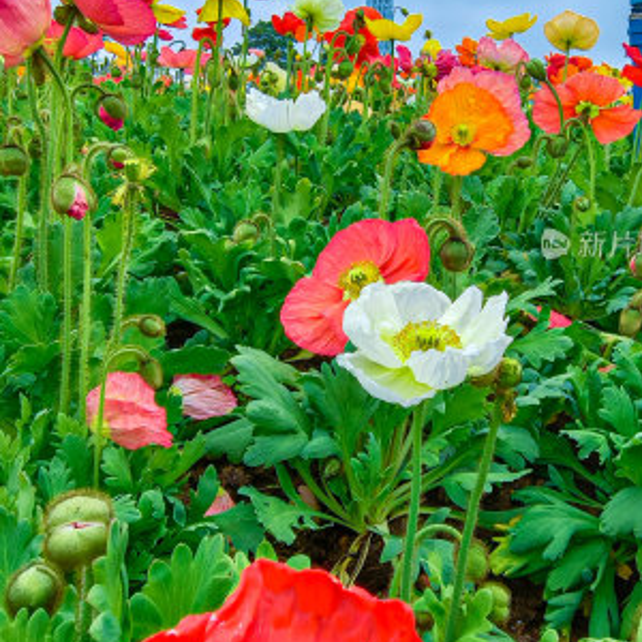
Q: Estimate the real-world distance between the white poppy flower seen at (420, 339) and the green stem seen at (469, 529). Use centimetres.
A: approx 7.7 centimetres
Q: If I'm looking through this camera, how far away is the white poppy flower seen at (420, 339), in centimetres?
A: 44.3 centimetres.
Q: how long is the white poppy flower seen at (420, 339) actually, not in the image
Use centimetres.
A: 6.5 centimetres end to end.
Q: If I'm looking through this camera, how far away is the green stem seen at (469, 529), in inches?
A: Roughly 17.7 inches.
